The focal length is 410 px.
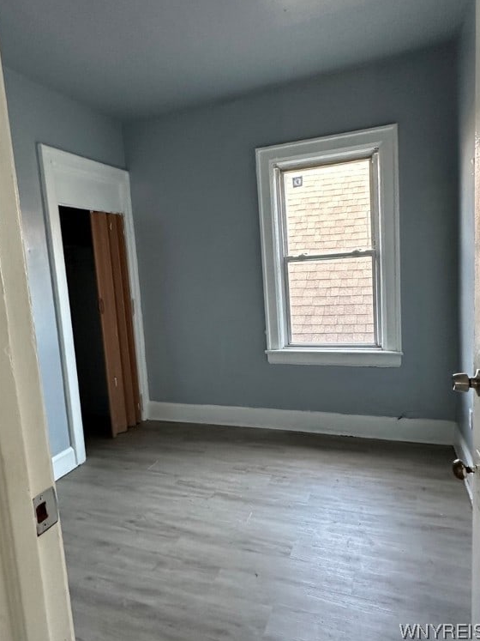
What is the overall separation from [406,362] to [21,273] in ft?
9.68

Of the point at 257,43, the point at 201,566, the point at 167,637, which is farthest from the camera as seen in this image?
the point at 257,43

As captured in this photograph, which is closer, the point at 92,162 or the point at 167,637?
the point at 167,637

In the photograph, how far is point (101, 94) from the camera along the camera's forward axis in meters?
3.11

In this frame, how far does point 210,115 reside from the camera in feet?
11.1

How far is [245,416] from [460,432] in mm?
1659

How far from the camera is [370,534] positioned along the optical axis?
2080mm

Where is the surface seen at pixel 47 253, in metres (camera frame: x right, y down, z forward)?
(-1.37, -0.47, 2.94)

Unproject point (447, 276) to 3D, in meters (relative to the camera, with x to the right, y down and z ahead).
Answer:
(1.45, -0.30, 2.87)

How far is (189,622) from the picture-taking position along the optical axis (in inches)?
63.5

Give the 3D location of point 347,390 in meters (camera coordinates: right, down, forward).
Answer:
(0.85, 0.55, 3.25)

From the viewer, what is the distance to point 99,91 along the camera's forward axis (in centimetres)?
305

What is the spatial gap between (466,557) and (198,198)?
3001 mm

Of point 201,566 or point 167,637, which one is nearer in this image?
point 167,637

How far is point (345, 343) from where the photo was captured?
3.26m

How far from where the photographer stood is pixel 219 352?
11.9 feet

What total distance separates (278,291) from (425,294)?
110 centimetres

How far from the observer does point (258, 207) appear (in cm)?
331

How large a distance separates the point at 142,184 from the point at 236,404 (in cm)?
213

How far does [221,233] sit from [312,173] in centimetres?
87

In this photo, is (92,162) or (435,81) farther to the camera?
(92,162)

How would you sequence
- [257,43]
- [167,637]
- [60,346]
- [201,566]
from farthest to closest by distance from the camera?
1. [60,346]
2. [257,43]
3. [201,566]
4. [167,637]

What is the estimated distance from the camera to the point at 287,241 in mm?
3319
